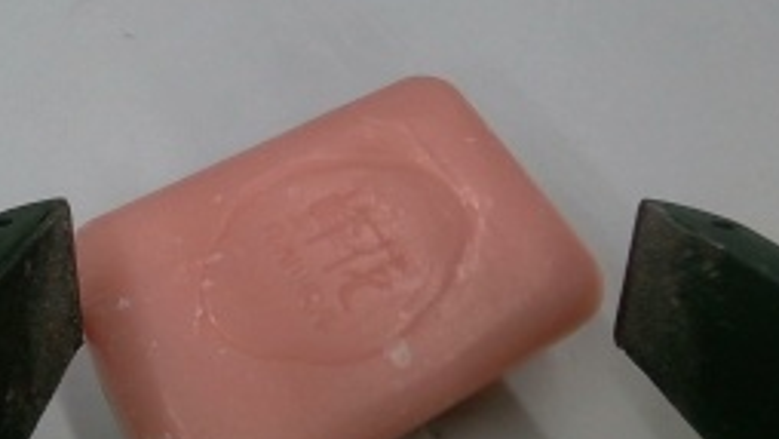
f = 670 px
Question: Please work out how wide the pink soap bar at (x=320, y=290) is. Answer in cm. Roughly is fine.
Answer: 5 cm

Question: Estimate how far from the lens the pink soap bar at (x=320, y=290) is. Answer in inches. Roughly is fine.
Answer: 4 in

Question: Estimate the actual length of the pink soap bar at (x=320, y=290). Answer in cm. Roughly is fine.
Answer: 8 cm

